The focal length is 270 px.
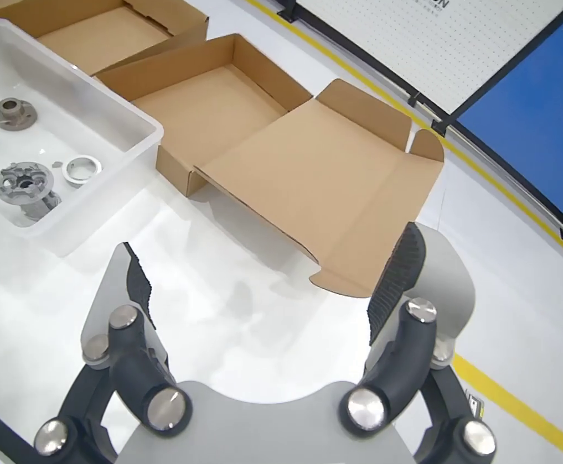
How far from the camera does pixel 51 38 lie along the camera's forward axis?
0.426 meters

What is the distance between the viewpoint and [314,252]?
314 mm

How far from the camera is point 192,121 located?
445mm

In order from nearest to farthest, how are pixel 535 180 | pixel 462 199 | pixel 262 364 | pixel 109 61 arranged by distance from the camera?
pixel 262 364 < pixel 109 61 < pixel 462 199 < pixel 535 180

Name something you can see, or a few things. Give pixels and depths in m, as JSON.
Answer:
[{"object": "tiny chip", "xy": [58, 163], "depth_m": 0.340}]

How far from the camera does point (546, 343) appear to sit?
1.288 metres

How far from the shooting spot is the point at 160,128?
0.321 metres

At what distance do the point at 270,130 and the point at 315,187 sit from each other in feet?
0.382

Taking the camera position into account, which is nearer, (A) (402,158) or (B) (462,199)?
(A) (402,158)

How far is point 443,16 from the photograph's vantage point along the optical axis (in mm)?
1375

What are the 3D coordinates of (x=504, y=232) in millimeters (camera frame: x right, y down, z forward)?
(1291, 9, 1520)

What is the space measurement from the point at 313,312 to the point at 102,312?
330 millimetres

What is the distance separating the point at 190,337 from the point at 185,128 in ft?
1.057

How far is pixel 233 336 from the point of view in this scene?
34.1cm

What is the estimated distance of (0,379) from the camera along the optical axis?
0.812 ft

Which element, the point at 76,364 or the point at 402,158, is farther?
the point at 402,158

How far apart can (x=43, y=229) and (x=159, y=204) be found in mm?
139

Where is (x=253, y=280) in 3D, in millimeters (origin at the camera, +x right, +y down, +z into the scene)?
(-41, 69, 376)
